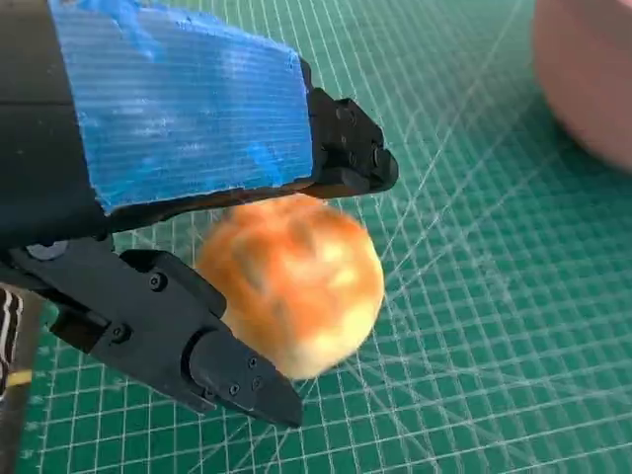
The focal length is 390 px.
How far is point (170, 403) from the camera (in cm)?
15.3
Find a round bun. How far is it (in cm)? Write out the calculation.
Position in the image: (290, 281)
Edge pixels: (222, 218), (367, 336)
Size in pixels = sqrt((367 - 222)^2 + (336 - 218)^2) = 187 px
Real size ≈ 6.1 cm
Depth = focal length * real size / size in pixels = 390 * 6.1 / 187 = 12.7 cm
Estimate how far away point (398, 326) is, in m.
0.17
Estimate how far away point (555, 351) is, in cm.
16.6
